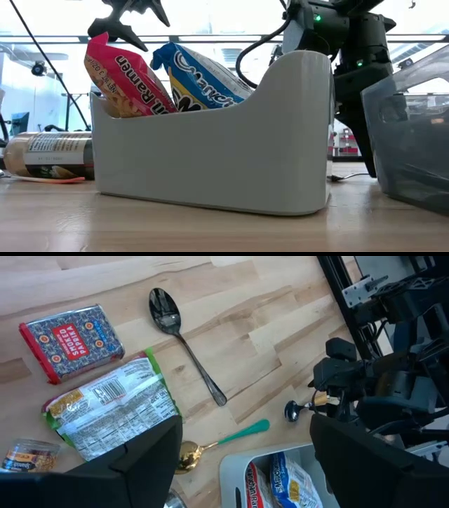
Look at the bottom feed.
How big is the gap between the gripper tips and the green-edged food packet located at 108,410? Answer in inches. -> 8.0 in in a straight line.
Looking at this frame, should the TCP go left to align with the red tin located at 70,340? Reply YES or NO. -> YES
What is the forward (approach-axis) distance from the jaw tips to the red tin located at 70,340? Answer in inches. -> That'd be 5.8 in.
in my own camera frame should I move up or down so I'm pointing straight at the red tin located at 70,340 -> Up from the camera's view.
